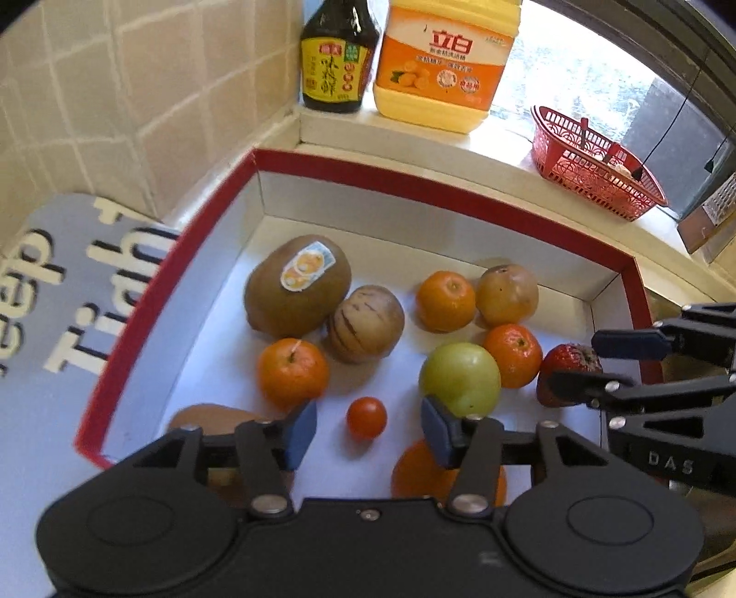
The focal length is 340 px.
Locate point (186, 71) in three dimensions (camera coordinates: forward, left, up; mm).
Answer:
(166, 129, 176)

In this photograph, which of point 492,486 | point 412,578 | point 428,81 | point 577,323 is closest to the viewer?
point 412,578

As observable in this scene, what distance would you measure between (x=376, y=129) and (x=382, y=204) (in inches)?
7.54

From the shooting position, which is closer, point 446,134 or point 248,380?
point 248,380

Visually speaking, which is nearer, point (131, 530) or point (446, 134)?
point (131, 530)

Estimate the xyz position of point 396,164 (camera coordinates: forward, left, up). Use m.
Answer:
(0.386, -0.031, 0.191)

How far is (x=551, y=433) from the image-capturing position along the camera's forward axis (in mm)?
82

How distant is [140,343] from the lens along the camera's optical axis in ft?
0.477

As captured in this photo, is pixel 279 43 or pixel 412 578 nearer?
pixel 412 578

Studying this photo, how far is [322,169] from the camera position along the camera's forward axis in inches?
8.66

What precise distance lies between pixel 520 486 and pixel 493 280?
0.429 feet

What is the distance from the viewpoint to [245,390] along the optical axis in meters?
0.190

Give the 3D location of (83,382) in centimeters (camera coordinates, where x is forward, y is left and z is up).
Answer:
(17.1, 19.6, -4.1)

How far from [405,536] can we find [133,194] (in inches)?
10.48

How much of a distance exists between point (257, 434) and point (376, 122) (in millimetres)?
388

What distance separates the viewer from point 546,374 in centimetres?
18.6

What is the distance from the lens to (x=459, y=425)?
10.6 centimetres

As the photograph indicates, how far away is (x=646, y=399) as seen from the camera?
0.108m

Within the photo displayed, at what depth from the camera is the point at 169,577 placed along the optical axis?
1.40 inches

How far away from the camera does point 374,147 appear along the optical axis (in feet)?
1.249

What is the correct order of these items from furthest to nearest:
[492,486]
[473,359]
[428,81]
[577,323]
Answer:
1. [428,81]
2. [577,323]
3. [473,359]
4. [492,486]

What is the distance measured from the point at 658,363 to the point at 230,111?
38.3 centimetres

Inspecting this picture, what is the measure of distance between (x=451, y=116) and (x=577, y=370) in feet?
1.101
